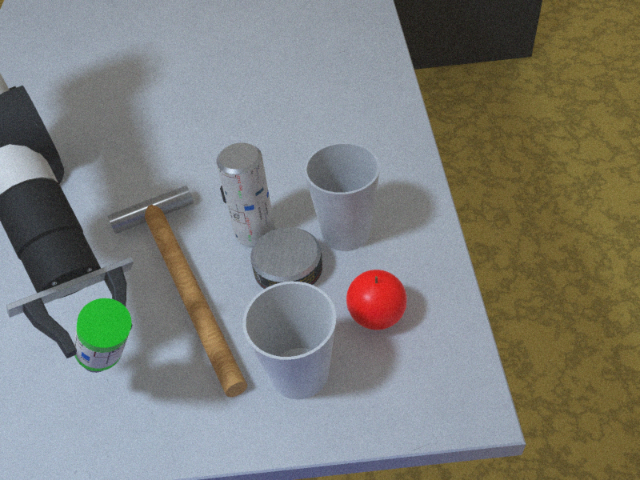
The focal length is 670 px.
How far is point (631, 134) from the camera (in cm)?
207.4
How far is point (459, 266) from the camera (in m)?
0.814
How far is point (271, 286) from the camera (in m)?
0.681
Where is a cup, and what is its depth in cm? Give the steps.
Pixel: (345, 208)
Endpoints: (342, 142), (342, 250)
Apparent size = 250 − 142 = 108 px
Physical size ≈ 13.3 cm
Depth = focal length × physical size / apparent size = 670 × 13.3 / 108 = 82.5 cm
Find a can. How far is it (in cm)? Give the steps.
Pixel: (286, 258)
Endpoints: (251, 260), (321, 253)
Apparent size = √((321 − 251)² + (260 − 253)²) = 70 px
Physical size ≈ 8.3 cm
Depth = focal length × physical size / apparent size = 670 × 8.3 / 70 = 79.4 cm
